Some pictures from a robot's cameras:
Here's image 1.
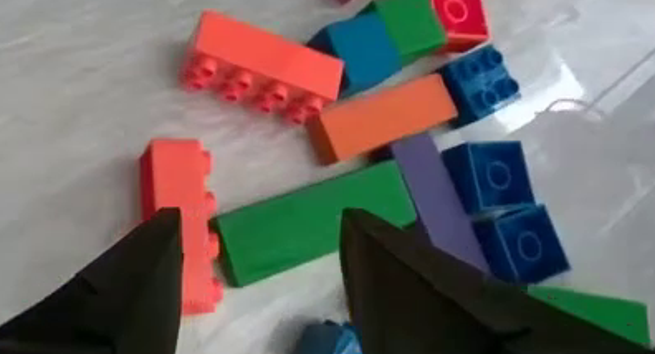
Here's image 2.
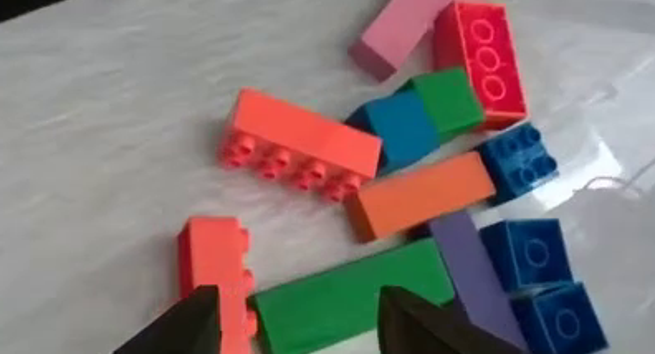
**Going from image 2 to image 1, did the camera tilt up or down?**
down

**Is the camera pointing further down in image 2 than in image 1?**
no

